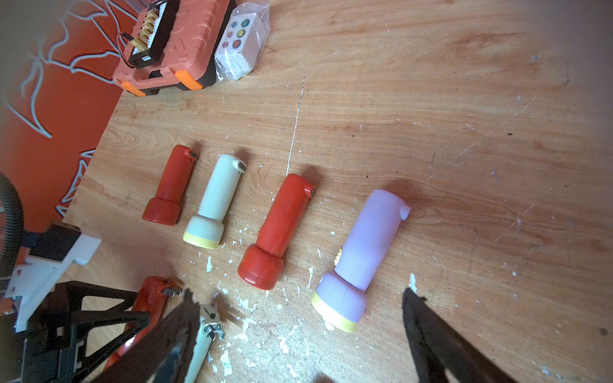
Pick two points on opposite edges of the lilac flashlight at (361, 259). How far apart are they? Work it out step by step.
Actual span ≈ 12.2 cm
Edge pixels: (329, 322), (395, 194)
Span in pixels = √((395 - 329)² + (322 - 194)²) = 144 px
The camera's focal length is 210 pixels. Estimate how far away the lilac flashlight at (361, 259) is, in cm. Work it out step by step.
Depth = focal length · actual span / span in pixels = 210 · 12.2 / 144 = 17.8 cm
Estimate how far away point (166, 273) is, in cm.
33.6
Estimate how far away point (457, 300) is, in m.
0.187
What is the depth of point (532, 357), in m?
0.161
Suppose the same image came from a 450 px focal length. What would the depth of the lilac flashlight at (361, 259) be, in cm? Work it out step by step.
Depth = focal length · actual span / span in pixels = 450 · 12.2 / 144 = 38.1 cm
